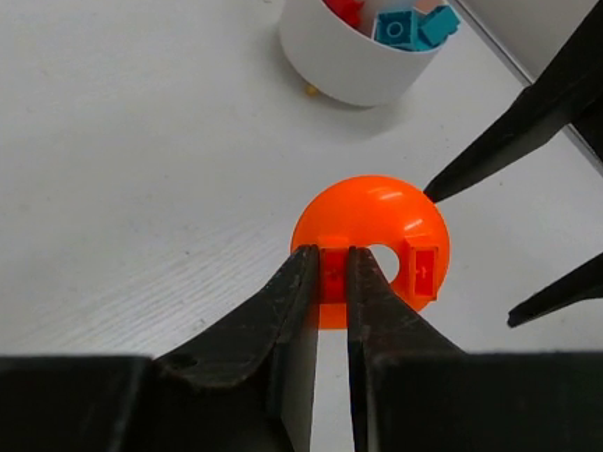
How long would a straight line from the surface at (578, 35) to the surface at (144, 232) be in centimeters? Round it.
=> 31
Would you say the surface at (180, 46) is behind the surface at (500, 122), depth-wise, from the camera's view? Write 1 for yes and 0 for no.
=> 1
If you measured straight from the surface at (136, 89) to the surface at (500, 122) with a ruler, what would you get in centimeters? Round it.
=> 35
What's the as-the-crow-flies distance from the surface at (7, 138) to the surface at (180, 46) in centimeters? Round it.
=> 17
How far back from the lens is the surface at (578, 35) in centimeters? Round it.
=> 15
